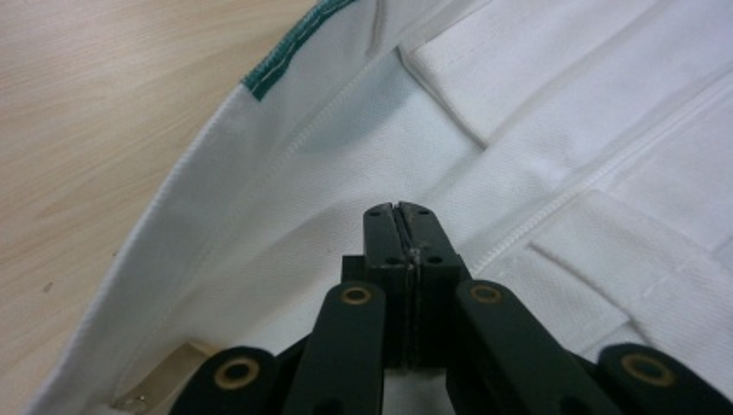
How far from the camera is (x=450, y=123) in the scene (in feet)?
0.700

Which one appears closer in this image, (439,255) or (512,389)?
(512,389)

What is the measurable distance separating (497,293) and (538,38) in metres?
0.209

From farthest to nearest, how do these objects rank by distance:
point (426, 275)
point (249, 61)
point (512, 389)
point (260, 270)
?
point (249, 61) > point (260, 270) > point (426, 275) > point (512, 389)

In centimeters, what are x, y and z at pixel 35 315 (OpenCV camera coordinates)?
(-15.0, 4.9, 16.9)

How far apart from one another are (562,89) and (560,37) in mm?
36

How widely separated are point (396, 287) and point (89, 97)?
9.00 inches

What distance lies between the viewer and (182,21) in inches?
9.68

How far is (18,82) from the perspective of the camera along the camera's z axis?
21.2 cm

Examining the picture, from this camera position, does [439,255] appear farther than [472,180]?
No

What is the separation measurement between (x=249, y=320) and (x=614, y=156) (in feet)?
0.683

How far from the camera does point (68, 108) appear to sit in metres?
0.210

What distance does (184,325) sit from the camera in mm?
156

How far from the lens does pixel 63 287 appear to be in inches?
6.87

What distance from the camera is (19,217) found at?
0.184 meters

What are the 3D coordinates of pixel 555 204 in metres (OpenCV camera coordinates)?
(0.099, -0.002, 0.195)

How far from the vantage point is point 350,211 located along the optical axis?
0.186m
